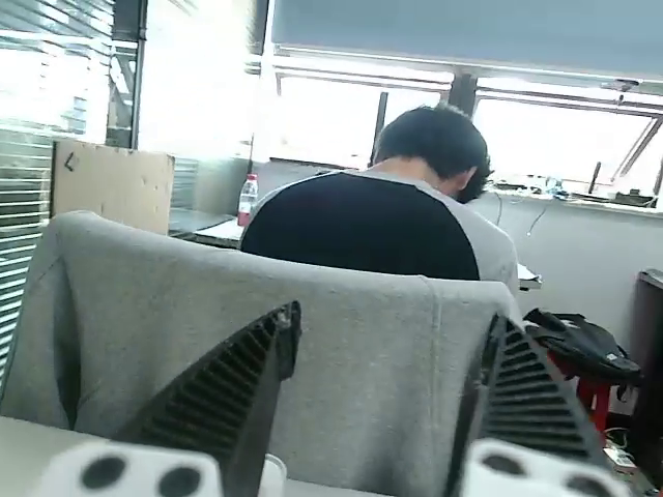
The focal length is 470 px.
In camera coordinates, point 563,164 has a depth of 6.5 feet.
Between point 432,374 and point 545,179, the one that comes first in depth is point 432,374.
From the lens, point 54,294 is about 1.5 feet away.
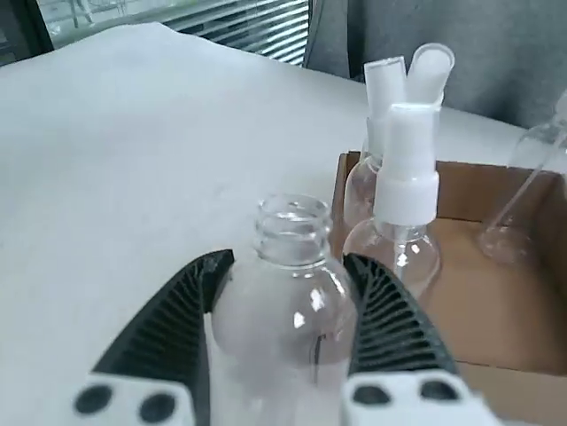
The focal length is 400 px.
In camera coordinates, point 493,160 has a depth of 1.4 feet.
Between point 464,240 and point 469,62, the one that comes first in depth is point 464,240.
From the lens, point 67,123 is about 1.6 feet away.
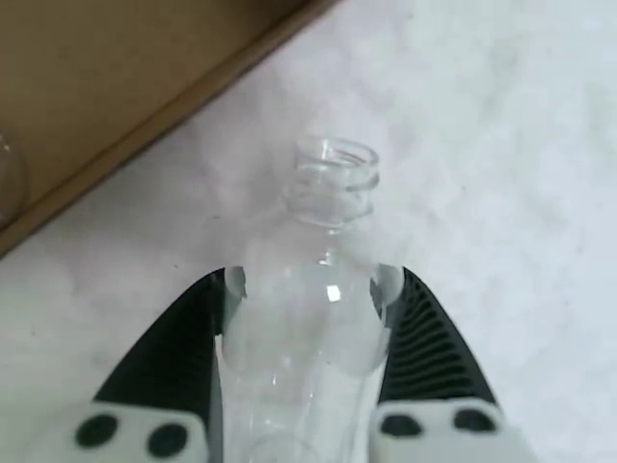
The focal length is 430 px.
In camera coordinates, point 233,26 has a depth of 0.4 feet.
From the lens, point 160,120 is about 0.4 feet away.
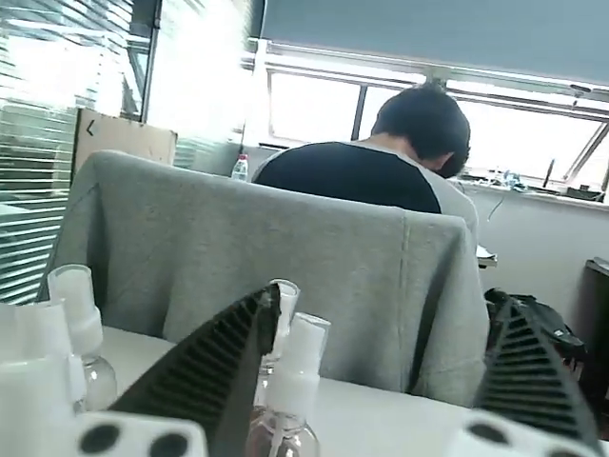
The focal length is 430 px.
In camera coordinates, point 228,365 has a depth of 0.3 feet.
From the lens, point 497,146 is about 6.7 feet away.
